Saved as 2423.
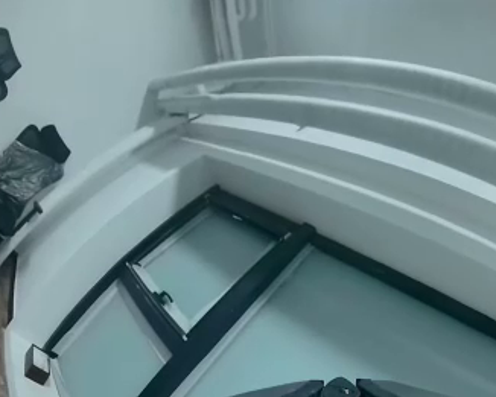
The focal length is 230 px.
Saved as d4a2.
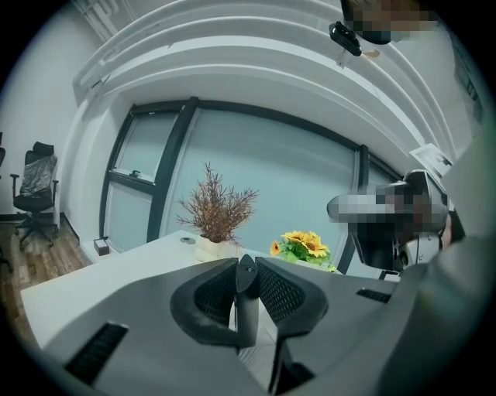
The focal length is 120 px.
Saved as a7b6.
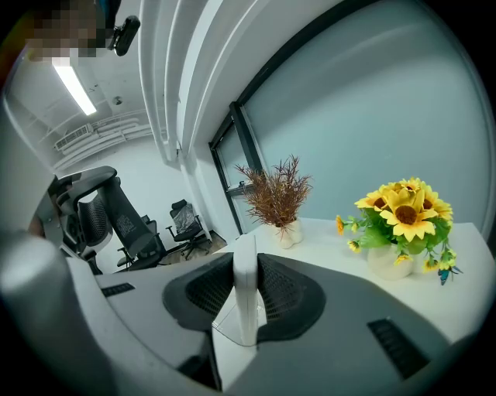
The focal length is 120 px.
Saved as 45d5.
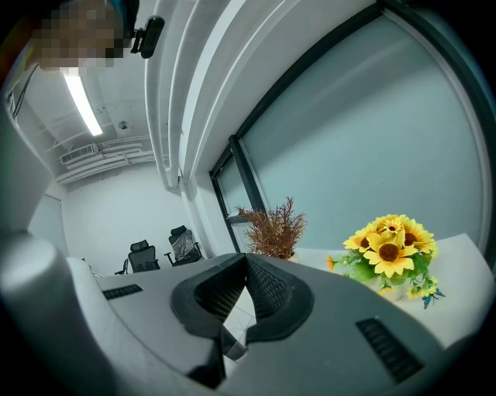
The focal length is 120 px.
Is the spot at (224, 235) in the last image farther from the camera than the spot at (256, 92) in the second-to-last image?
yes
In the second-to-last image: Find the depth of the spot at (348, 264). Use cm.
approximately 19.0 cm
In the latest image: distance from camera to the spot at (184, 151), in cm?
approximately 149.2 cm
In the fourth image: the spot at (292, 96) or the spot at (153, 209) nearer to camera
the spot at (292, 96)
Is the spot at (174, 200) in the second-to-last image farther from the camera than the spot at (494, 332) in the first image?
yes
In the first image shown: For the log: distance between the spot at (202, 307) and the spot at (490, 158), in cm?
approximately 142.4 cm
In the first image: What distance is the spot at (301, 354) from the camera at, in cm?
approximately 78.8 cm
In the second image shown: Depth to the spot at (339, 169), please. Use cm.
approximately 86.6 cm
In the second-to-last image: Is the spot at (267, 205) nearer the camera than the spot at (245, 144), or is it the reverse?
the spot at (267, 205)
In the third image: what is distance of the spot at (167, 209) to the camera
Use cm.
approximately 230.5 cm
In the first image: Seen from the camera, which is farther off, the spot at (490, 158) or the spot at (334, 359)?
the spot at (334, 359)
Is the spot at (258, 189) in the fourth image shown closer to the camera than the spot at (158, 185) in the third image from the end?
no
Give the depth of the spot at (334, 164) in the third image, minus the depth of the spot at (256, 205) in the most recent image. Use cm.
-53.7 cm
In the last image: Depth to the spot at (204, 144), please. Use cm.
approximately 115.4 cm
